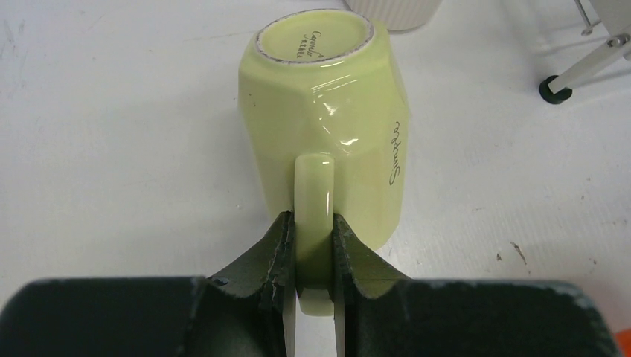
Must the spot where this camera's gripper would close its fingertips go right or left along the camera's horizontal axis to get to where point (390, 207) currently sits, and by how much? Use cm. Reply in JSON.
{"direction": "right", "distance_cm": 3.6}

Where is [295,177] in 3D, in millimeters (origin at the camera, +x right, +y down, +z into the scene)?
(-10, -2, 128)

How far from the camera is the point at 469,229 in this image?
23.5 cm

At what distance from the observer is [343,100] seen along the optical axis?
122 millimetres

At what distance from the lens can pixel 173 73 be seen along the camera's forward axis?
0.255 metres

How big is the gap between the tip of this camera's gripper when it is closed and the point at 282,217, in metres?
0.025

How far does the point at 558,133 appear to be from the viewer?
0.859 ft

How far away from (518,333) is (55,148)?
295mm

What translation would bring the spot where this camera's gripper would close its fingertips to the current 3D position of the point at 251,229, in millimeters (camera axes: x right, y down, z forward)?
(-46, 15, 76)

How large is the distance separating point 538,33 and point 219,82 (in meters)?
0.285

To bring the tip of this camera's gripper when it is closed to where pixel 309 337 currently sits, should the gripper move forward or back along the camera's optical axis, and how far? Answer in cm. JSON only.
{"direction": "forward", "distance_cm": 6.0}

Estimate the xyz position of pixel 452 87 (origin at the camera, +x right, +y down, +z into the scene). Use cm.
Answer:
(11.1, -7.8, 26.7)

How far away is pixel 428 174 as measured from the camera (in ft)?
0.803

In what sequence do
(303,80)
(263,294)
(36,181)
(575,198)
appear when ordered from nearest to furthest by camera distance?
(263,294) → (303,80) → (36,181) → (575,198)

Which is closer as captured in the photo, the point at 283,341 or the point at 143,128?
the point at 283,341

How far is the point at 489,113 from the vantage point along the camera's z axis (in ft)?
0.862

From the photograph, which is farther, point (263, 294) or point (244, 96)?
point (244, 96)

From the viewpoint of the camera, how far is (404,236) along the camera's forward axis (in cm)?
23.1

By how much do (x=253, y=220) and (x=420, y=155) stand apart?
13.5cm

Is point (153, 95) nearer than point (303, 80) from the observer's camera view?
No

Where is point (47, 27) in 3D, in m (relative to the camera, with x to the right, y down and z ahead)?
(-0.221, -0.125, 0.258)

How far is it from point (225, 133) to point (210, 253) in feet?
0.292

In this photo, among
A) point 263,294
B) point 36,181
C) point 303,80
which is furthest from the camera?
point 36,181

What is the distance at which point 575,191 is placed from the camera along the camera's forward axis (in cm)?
24.9

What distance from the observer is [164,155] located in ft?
0.774

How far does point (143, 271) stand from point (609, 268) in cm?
33.1

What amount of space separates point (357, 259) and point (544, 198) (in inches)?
8.89
